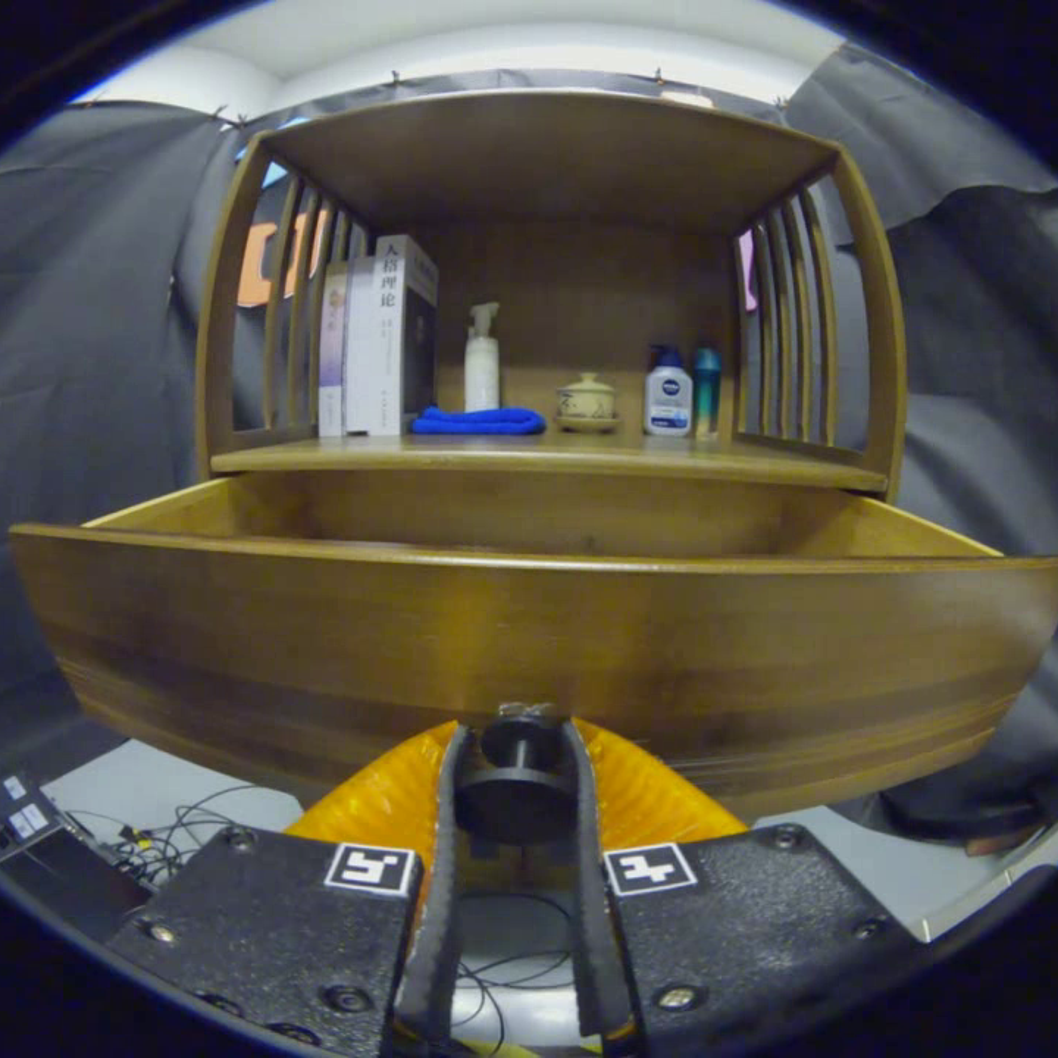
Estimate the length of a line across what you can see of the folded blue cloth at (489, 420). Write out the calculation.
Real size ≈ 14.2 cm
Edges: (413, 421), (544, 420)
Size in the image = √((544 - 413)² + (421 - 420)²) = 131 px
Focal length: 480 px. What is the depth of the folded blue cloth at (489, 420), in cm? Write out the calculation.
Depth = focal length × real size / size in the image = 480 × 14.2 / 131 = 52.0 cm
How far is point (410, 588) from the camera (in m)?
0.132
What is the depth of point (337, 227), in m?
0.445
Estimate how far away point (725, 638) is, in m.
0.134
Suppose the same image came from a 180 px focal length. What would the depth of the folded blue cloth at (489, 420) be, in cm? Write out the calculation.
Depth = focal length × real size / size in the image = 180 × 14.2 / 131 = 19.5 cm
